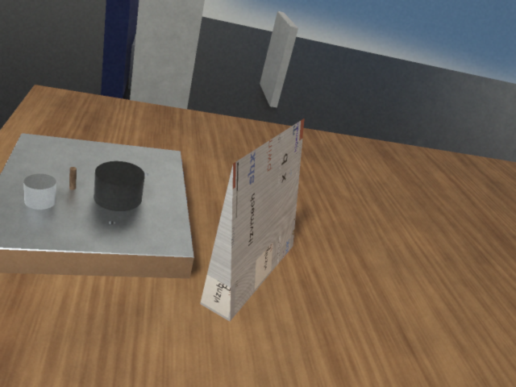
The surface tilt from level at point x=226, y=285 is 90 deg.
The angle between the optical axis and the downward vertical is 60 deg.
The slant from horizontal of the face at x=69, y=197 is 0 deg.
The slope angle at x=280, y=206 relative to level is 78 deg.
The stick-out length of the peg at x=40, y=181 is 2 cm.
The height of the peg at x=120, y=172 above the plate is 3 cm.
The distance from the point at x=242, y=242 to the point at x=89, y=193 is 17 cm.
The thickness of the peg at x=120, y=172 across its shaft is 5 cm.
